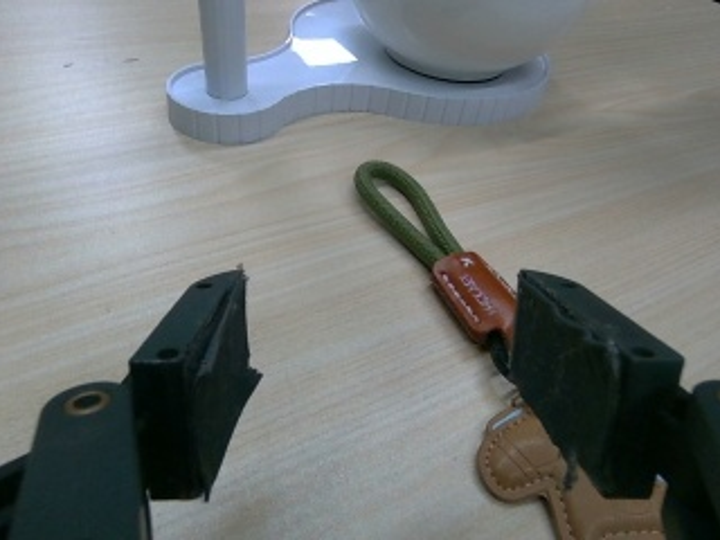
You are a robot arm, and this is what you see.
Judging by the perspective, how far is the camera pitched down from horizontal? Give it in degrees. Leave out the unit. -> 45
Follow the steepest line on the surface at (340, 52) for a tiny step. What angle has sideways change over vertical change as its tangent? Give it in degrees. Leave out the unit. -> 89
